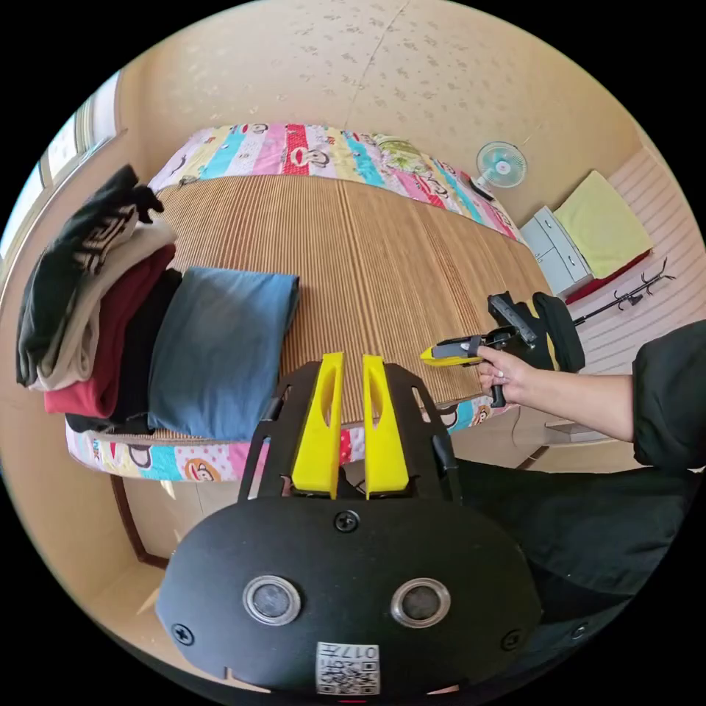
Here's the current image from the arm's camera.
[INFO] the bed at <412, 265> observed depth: 51 cm
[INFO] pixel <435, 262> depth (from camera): 54 cm
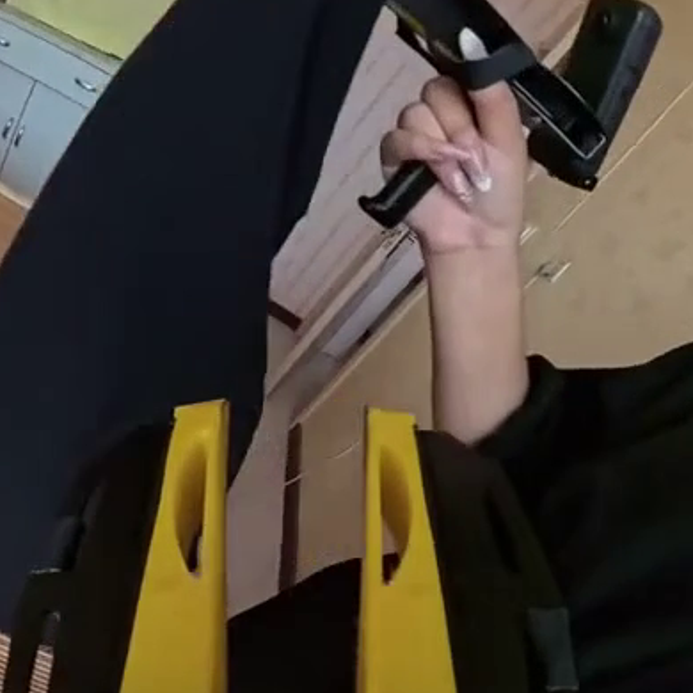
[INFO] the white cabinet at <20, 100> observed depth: 156 cm
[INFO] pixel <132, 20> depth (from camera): 160 cm
